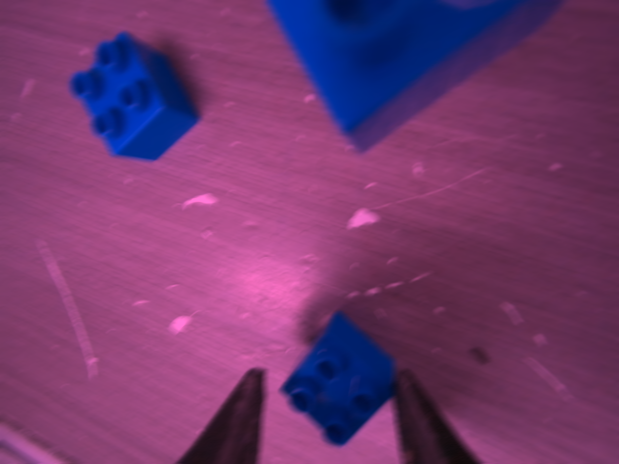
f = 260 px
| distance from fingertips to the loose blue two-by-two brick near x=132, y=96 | 12.7 cm |
